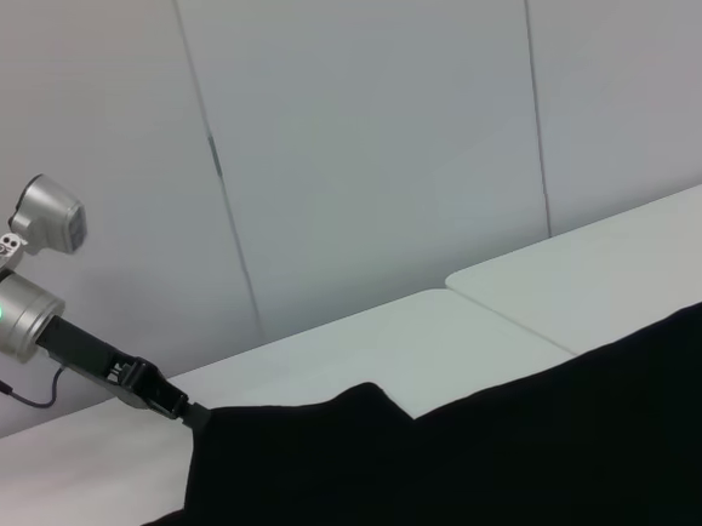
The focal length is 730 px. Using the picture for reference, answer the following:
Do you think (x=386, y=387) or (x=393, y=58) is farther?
(x=393, y=58)

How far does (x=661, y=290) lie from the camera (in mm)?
717

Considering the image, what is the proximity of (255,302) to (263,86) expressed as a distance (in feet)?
0.802

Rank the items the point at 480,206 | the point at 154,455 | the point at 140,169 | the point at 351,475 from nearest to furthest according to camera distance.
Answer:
the point at 351,475 → the point at 154,455 → the point at 140,169 → the point at 480,206

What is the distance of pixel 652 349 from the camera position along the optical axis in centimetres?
61.4

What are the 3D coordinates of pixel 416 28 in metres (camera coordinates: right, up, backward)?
(0.071, 0.257, -0.804)

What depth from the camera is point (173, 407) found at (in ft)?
1.943

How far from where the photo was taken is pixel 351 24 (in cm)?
78.2

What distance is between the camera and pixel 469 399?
599mm

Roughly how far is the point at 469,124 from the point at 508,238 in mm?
158

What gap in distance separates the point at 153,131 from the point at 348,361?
311 mm

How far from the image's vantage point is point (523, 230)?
92.7 centimetres

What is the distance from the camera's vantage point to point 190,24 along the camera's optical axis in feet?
2.413

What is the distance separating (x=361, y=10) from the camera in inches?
30.71

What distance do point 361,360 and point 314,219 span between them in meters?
0.204

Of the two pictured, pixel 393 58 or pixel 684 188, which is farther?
pixel 684 188

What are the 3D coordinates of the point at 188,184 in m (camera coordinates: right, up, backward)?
(-0.174, 0.084, -0.785)
